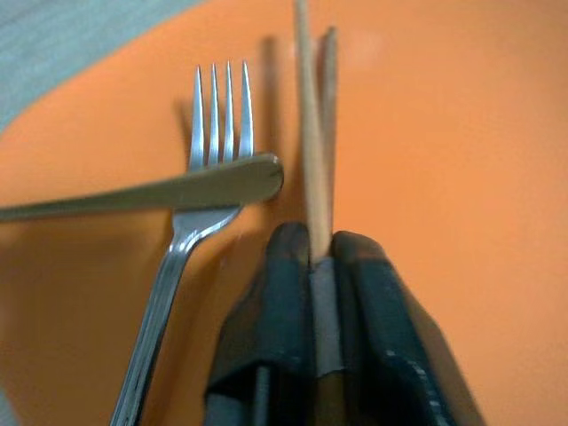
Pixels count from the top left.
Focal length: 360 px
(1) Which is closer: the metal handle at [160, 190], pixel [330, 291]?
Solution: pixel [330, 291]
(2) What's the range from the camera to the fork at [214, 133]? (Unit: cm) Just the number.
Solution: 13.5
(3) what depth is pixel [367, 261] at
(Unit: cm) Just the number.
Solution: 7.3
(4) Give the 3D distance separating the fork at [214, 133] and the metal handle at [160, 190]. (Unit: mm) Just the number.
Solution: 29
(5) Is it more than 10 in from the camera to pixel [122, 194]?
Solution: no
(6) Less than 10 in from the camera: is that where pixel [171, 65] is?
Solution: yes
